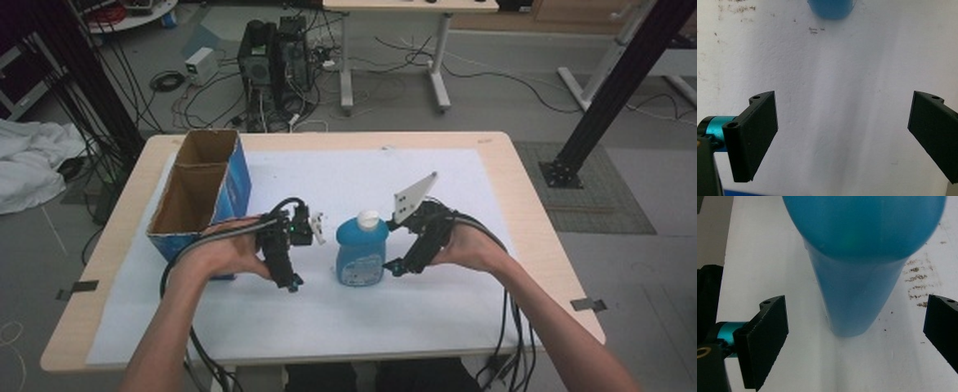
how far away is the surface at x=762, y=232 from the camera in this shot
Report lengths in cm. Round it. 25 cm
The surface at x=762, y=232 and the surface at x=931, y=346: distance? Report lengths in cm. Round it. 25 cm
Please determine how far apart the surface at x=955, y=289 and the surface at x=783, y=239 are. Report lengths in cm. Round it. 23 cm
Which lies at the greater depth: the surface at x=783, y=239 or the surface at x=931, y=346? the surface at x=783, y=239
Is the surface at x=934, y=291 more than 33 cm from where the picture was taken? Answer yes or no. no
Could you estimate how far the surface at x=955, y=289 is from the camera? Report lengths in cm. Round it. 20 cm
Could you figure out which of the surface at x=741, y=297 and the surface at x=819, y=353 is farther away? the surface at x=741, y=297
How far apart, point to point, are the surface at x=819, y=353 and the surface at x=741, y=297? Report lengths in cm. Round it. 11 cm
